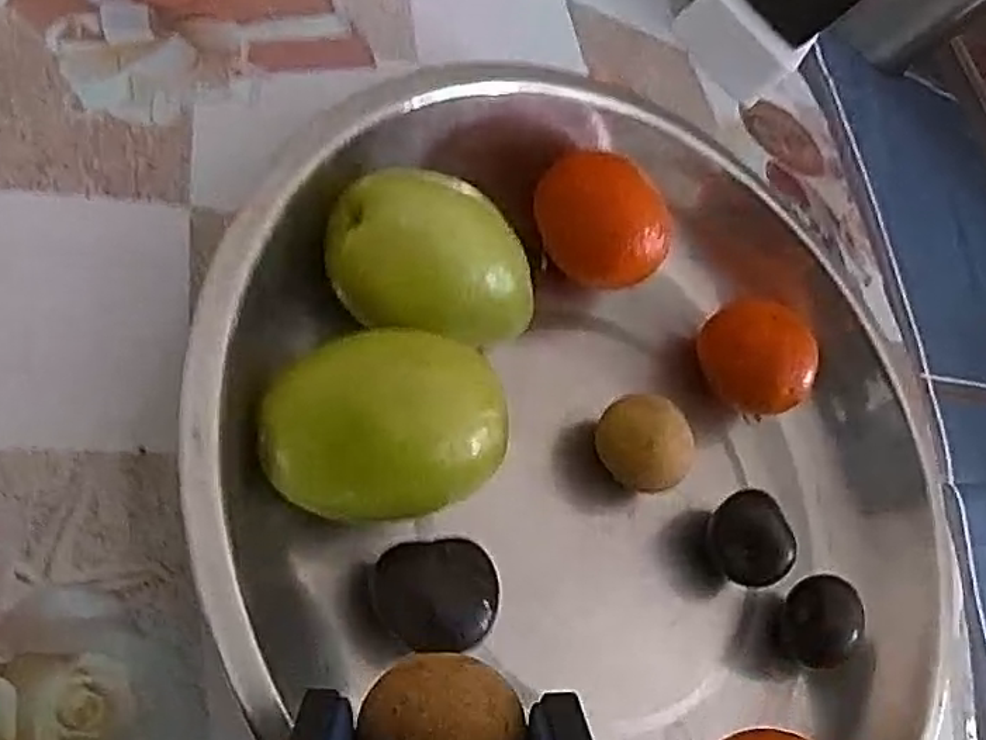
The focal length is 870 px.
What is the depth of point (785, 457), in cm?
26.1
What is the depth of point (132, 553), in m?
0.165
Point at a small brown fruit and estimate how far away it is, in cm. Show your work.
Pixel: (644, 439)
Edge pixels: (595, 443), (694, 443)
Size in pixels = 694 - 595 = 99 px
True size ≈ 2.6 cm
Depth = focal length × true size / size in pixels = 870 × 2.6 / 99 = 22.8 cm
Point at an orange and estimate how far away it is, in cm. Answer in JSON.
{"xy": [606, 222], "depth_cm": 21.3}
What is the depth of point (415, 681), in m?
0.118
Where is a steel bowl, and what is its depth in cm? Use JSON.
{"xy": [613, 611], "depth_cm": 21.5}
